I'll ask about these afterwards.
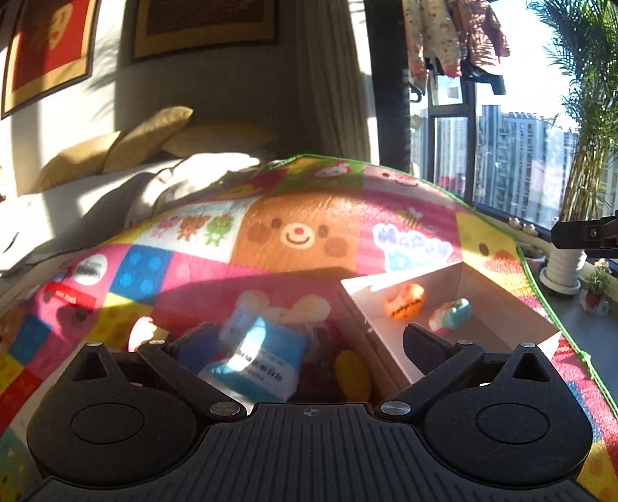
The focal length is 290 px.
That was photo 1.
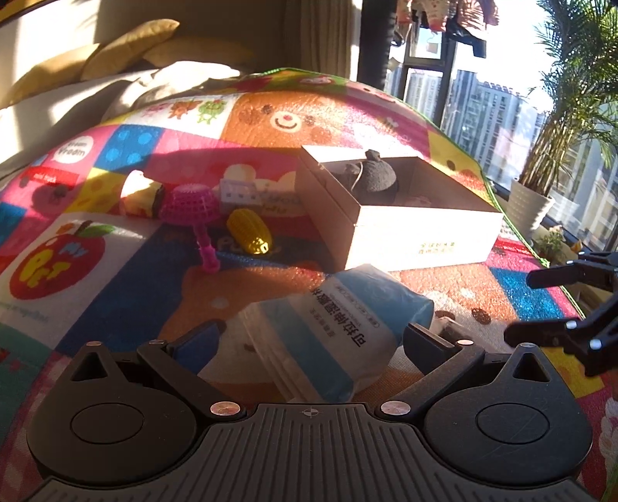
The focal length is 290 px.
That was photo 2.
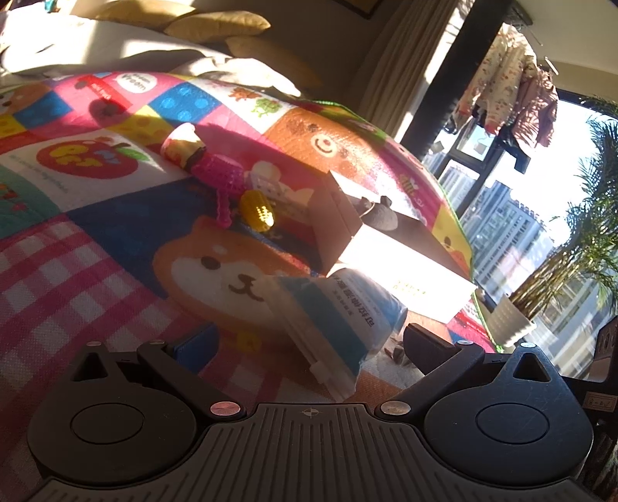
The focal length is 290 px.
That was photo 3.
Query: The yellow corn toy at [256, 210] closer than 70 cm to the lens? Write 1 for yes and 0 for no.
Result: 1
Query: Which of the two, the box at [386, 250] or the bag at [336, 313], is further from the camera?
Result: the box
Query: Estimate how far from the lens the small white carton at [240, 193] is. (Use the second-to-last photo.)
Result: 33.7 cm
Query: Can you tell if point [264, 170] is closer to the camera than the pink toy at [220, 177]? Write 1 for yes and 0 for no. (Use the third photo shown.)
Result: 0
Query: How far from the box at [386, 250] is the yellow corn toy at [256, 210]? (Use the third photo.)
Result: 13.7 cm
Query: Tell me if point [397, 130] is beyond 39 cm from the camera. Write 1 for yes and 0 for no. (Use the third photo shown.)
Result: 1
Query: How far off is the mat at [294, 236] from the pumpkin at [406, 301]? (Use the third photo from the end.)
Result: 20.3 cm
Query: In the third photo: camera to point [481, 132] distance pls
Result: 251.4 cm
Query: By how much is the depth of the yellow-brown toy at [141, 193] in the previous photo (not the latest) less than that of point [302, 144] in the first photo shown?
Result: 81.3 cm
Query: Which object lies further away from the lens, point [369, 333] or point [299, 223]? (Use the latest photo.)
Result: point [299, 223]
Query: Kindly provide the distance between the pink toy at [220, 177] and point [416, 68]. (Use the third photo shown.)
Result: 84.8 cm
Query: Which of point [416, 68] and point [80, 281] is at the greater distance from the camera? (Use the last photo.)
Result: point [416, 68]
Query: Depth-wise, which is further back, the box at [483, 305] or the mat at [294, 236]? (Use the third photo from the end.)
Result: the mat
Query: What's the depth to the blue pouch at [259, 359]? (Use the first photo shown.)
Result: 24.7 cm
